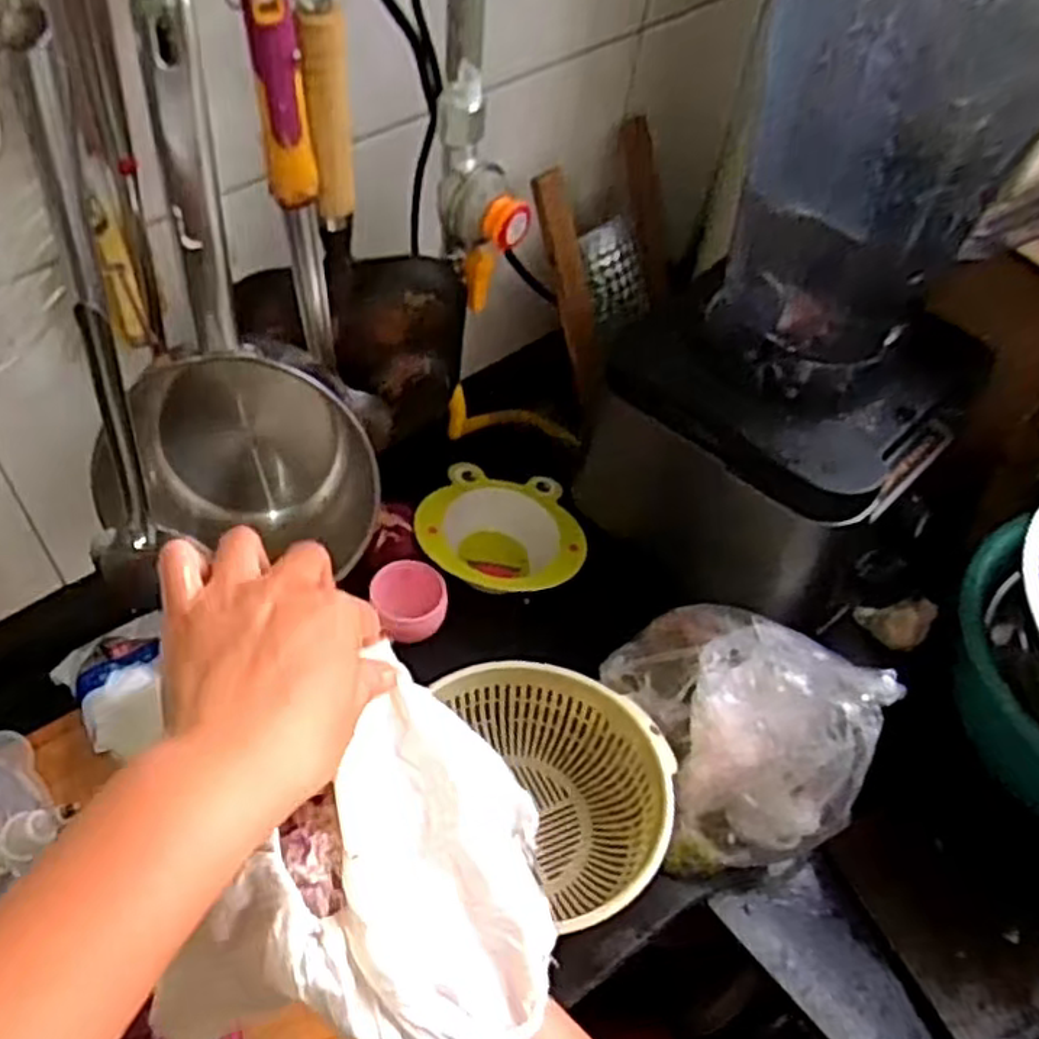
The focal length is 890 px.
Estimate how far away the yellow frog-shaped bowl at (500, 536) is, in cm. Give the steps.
Opposite edges: (413, 529), (584, 529)
Real size ≈ 15.7 cm
Size in pixels = 584 − 413 = 171 px
Distance = focal length × real size ÷ size in pixels = 890 × 15.7 ÷ 171 = 81.7 cm
